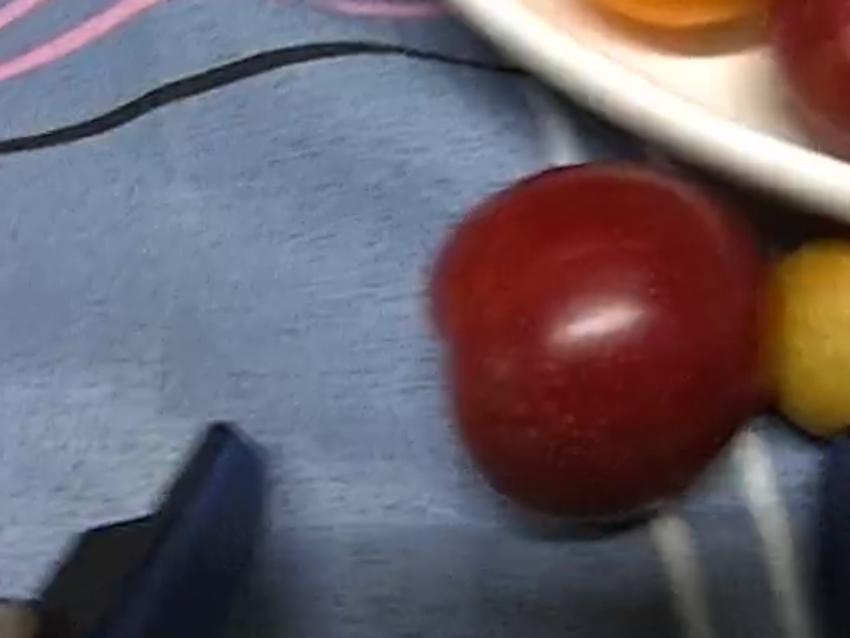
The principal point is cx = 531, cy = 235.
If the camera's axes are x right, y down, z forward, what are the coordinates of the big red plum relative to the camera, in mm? 6, 16, 96
